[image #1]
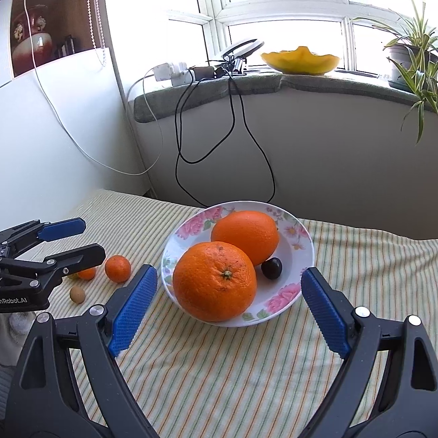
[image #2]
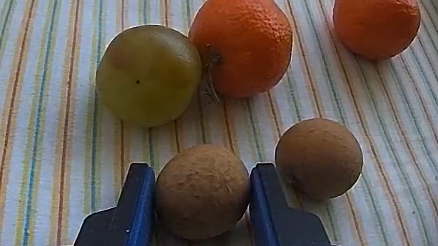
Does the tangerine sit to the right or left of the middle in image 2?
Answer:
right
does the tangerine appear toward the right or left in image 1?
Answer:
left
